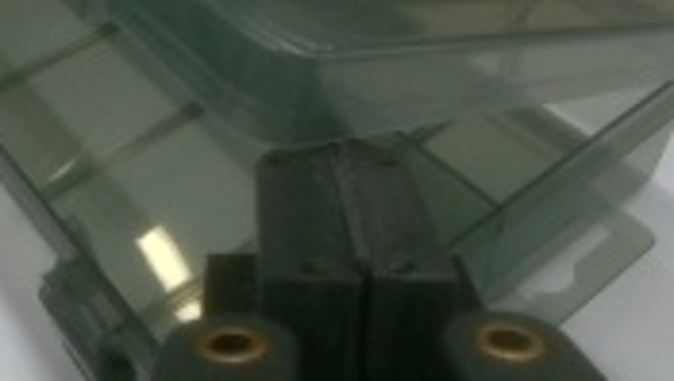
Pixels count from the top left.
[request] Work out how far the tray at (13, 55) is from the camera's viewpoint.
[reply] about 0.248 meters
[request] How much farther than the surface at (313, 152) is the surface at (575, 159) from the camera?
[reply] about 0.061 meters
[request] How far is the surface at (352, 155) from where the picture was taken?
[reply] about 0.100 meters
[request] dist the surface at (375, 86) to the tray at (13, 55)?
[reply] about 0.186 meters
